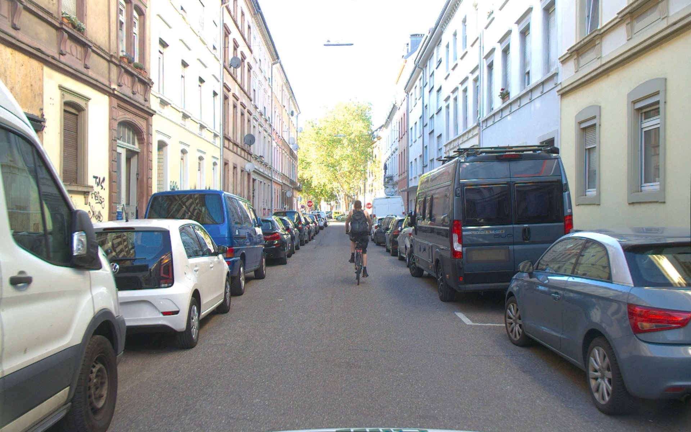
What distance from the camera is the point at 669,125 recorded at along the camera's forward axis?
34.2ft

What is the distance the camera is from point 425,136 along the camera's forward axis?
40383 millimetres

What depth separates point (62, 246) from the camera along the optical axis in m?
3.71

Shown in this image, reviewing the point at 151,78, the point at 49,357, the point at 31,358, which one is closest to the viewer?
the point at 31,358

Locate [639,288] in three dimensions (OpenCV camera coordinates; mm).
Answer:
(2216, 555, 4467)

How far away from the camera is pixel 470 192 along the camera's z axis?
9443mm

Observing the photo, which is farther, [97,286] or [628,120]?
[628,120]

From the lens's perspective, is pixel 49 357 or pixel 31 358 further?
pixel 49 357

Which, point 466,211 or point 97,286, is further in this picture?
point 466,211

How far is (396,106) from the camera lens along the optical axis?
59.2 meters

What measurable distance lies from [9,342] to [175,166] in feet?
62.2

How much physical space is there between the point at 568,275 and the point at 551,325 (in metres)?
0.60

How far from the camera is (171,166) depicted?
67.6ft

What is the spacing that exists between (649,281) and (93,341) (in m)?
4.08

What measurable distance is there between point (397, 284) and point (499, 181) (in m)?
4.15

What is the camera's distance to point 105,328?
14.1 ft

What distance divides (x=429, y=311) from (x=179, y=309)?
4355mm

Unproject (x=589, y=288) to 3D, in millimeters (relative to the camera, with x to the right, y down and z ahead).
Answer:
(2104, 635, 5122)

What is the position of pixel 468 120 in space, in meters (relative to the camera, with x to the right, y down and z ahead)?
(5.39, -4.01, 26.74)

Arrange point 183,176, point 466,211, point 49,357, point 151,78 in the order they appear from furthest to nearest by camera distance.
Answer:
1. point 183,176
2. point 151,78
3. point 466,211
4. point 49,357

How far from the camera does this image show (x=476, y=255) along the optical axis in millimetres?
9103

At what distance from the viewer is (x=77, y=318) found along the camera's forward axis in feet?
12.2

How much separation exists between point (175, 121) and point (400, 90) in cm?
3838
